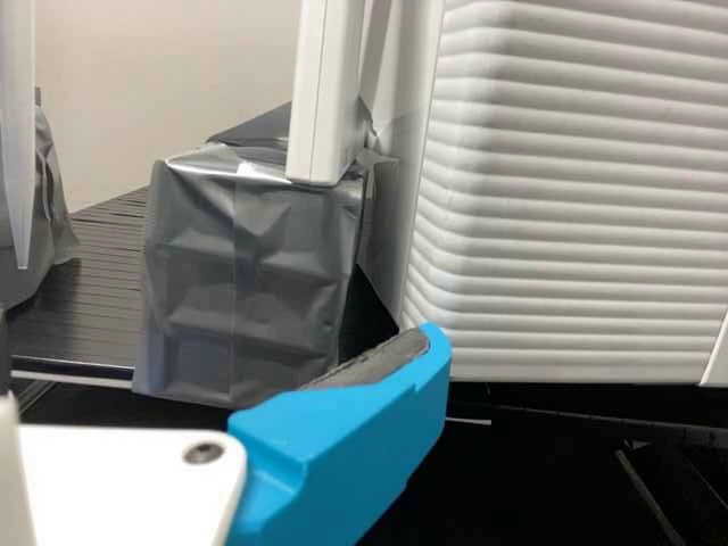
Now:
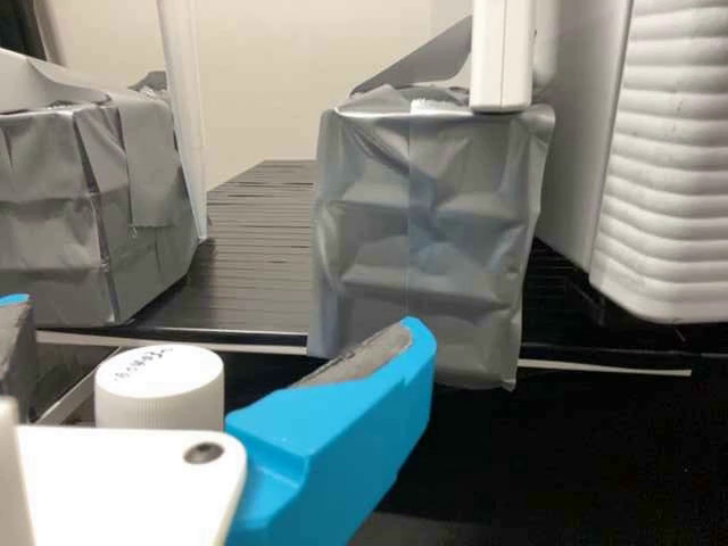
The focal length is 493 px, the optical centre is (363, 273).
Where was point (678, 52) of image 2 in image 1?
[450, 157]
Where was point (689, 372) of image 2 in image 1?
[490, 422]
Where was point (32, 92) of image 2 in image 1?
out of view
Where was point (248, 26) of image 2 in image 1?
[163, 44]
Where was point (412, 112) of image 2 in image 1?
[238, 173]
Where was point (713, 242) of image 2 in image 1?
[477, 315]
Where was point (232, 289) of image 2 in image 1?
[80, 316]
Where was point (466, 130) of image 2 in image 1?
[287, 195]
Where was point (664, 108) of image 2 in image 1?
[441, 200]
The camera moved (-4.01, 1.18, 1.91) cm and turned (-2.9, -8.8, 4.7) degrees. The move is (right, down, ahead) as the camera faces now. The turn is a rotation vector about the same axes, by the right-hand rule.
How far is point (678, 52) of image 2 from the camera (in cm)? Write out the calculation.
In image 1: (450, 157)
Lens distortion: small
Corrected for the turn = (450, 157) rotated by (2.9, 8.8, -4.7) degrees = (521, 115)
Disparity in x = 521 - 678 = -157 px
Pixels from centre = 521 - 363 = 158 px
Depth = (focal length * move right - pixels from centre * move ahead) / disparity = (493 * (-4.01) - 158 * 1.91) / (-157) = (-1976.93 - 301.78) / (-157) = -2278.71 / (-157) = 14.5 cm
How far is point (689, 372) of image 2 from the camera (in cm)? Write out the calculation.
In image 1: (490, 422)
Lens distortion: small
Corrected for the turn = (490, 422) rotated by (2.9, 8.8, -4.7) degrees = (584, 388)
Disparity in x = 584 - 689 = -105 px
Pixels from centre = 584 - 363 = 221 px
Depth = (focal length * move right - pixels from centre * move ahead) / disparity = (493 * (-4.01) - 221 * 1.91) / (-105) = (-1976.93 - 422.11) / (-105) = -2399.04 / (-105) = 22.8 cm
